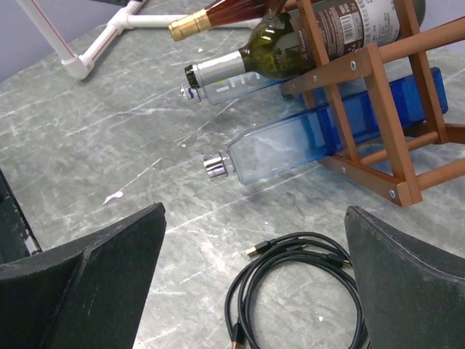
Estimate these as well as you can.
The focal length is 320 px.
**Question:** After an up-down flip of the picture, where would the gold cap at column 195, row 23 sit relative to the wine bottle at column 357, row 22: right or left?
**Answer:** left

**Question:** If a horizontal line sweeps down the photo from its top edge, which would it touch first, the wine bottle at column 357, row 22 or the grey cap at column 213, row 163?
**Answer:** the wine bottle

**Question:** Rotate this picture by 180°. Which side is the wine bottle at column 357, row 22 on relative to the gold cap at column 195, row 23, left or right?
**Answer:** left

